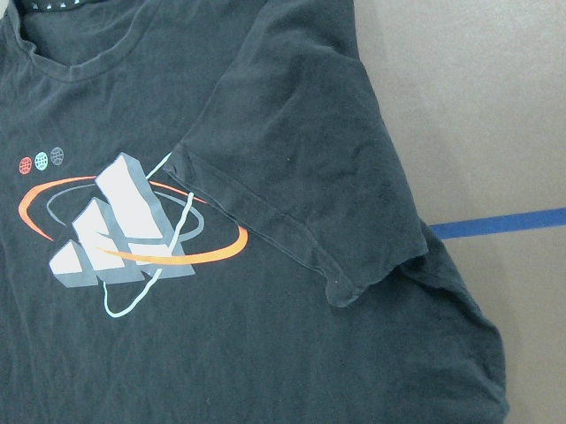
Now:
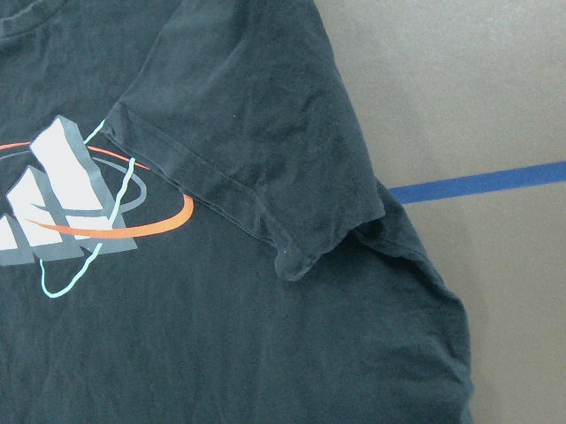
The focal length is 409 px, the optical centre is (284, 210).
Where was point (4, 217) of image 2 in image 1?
[70, 243]
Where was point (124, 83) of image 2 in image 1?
[184, 125]
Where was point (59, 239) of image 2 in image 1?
[121, 264]
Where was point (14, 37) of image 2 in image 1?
[82, 82]
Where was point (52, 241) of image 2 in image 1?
[115, 266]
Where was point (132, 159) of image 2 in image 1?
[190, 194]
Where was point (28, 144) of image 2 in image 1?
[93, 178]
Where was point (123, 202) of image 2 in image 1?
[182, 232]
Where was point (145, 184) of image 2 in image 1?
[203, 216]
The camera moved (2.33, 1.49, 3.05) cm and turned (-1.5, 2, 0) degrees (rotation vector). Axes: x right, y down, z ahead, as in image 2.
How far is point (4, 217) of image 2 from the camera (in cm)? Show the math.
Same point in image 1: (70, 243)
Lens distortion: small
With the camera's turn undone = (70, 243) rotated by (1.5, -2, 0) degrees = (52, 233)
Disparity in x = 52 - 4 = 48 px
Pixels from centre = 52 - 284 = -232 px
Depth = (focal length * move right - pixels from centre * move ahead) / disparity = (409 * 2.33 - (-232) * 3.05) / 48 = (952.97 - (-707.6)) / 48 = 1660.57 / 48 = 34.6 cm
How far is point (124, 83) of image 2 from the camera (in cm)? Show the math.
Same point in image 1: (184, 125)
Lens distortion: small
With the camera's turn undone = (184, 125) rotated by (1.5, -2, 0) degrees = (168, 113)
Disparity in x = 168 - 124 = 44 px
Pixels from centre = 168 - 284 = -116 px
Depth = (focal length * move right - pixels from centre * move ahead) / disparity = (409 * 2.33 - (-116) * 3.05) / 44 = (952.97 - (-353.8)) / 44 = 1306.77 / 44 = 29.7 cm
